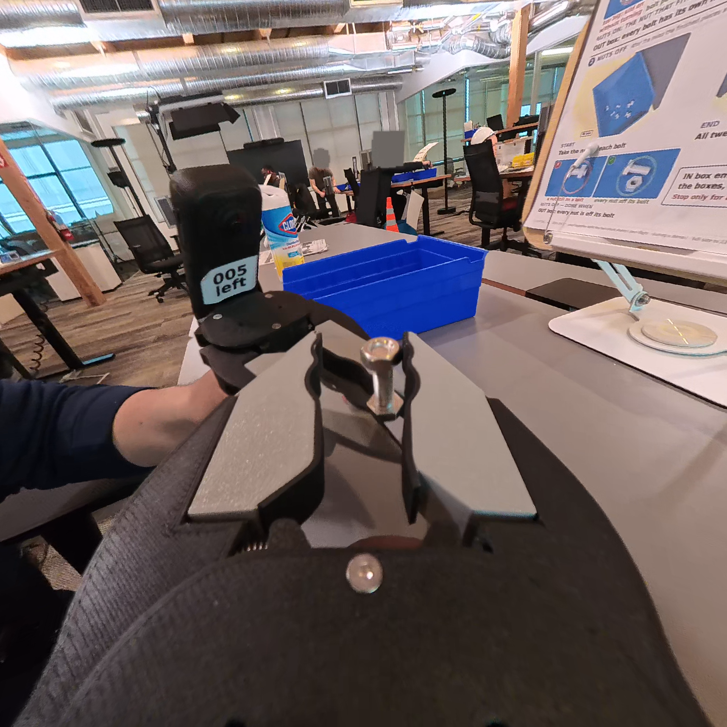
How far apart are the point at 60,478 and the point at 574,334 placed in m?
0.612

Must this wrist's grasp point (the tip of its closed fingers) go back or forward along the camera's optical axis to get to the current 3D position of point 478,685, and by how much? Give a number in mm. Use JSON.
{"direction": "back", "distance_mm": 114}

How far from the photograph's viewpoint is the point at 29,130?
4.403m

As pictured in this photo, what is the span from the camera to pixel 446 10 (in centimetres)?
389.6

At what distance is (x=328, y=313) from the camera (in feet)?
0.712

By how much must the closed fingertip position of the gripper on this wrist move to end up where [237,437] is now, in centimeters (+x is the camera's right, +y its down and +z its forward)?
(-3.2, 3.4, -7.4)

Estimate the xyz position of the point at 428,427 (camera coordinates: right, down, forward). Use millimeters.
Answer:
(18, 17, 83)

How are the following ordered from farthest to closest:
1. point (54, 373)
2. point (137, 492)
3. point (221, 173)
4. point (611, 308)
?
1. point (54, 373)
2. point (611, 308)
3. point (221, 173)
4. point (137, 492)

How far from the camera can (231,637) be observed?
4.3 cm

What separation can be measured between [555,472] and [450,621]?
4.3cm

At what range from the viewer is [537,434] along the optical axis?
278mm

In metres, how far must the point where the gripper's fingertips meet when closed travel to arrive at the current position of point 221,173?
0.114

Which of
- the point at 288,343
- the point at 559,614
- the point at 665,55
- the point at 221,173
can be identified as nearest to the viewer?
the point at 559,614

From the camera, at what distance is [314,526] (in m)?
0.239

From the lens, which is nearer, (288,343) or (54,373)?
(288,343)

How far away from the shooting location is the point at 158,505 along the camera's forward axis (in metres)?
0.063

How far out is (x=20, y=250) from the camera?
4.146 meters

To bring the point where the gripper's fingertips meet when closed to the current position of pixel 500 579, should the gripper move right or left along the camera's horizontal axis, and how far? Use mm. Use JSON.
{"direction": "right", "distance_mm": 22}

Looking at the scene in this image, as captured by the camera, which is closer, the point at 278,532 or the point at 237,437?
the point at 278,532

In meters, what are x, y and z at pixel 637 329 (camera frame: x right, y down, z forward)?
(0.337, -0.042, 0.375)

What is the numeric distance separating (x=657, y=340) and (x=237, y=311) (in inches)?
17.51

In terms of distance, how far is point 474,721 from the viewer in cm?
3.7

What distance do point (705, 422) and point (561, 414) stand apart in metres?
0.106

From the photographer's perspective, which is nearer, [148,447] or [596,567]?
[596,567]

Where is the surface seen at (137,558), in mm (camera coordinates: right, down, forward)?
(-41, 35, 55)

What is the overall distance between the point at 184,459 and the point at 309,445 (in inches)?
1.18
